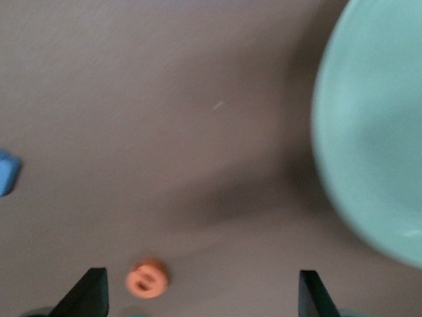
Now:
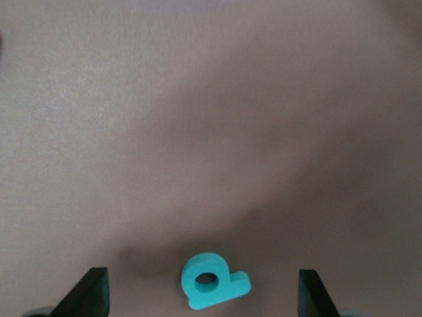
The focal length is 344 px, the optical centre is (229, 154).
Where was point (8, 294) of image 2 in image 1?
[7, 308]
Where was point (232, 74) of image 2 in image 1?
[180, 217]
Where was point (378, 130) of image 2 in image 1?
[276, 272]
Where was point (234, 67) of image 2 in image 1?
[182, 213]
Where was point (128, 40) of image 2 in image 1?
[111, 180]
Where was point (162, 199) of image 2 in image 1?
[117, 279]
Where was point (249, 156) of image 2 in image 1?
[181, 268]
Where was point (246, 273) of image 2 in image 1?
out of view
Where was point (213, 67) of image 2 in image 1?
[167, 209]
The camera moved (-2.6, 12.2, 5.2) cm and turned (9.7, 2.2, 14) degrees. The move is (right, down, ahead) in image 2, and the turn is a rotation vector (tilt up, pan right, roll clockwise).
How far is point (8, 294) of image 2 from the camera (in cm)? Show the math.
In image 1: (7, 308)
Lens distortion: small
Without the rotation = (7, 308) rotated by (-9.7, -2.2, -14) degrees = (19, 450)
Parallax in y = 450 − 294 = 156 px
Pixels from centre = 450 − 154 = 296 px
Depth = (focal length × move down − pixels from centre × move ahead) / parallax = (344 × 12.2 − 296 × 5.2) / 156 = (4196.8 − 1539.2) / 156 = 2657.6 / 156 = 17.0 cm
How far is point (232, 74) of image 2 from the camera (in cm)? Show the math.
In image 1: (180, 217)
Lens distortion: small
Without the rotation = (180, 217) rotated by (-9.7, -2.2, -14) degrees = (189, 292)
Parallax in y = 292 − 74 = 218 px
Pixels from centre = 292 − 154 = 138 px
Depth = (focal length × move down − pixels from centre × move ahead) / parallax = (344 × 12.2 − 138 × 5.2) / 218 = (4196.8 − 717.6) / 218 = 3479.2 / 218 = 16.0 cm
